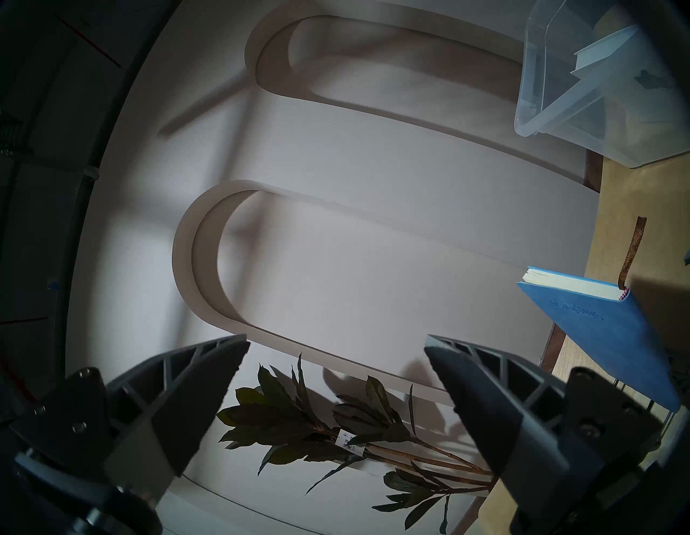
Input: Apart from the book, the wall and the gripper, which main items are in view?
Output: A clear plastic container, a leafy plant and a light wooden surface are in view.
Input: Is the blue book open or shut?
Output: The blue book is shut.
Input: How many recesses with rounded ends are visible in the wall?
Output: Two recesses
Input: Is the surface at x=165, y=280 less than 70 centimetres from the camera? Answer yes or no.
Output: No
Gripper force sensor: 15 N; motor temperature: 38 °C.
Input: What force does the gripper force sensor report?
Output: The gripper force sensor reports 15 N.
